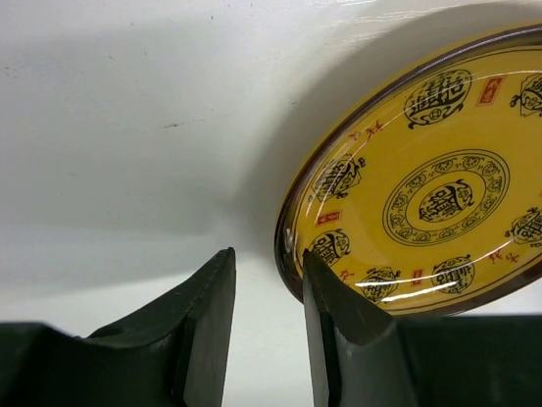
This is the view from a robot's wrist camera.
- Please report the distance between the lens and the spot at (305,230).
- 6 inches
- The spot at (420,148): more than 2 inches from the lens or not? (Y/N)
- Y
- Give me the direct distance from the spot at (206,336) to the spot at (516,187).
- 5 inches
- Estimate, in the real 3D scene, the distance from the spot at (24,88) to the spot at (418,123).
- 5 inches
- In this picture, how far from the camera is the spot at (206,336)?
- 4 inches
- How far does the spot at (24,88) lie from the point of view of this shot?
- 4 inches
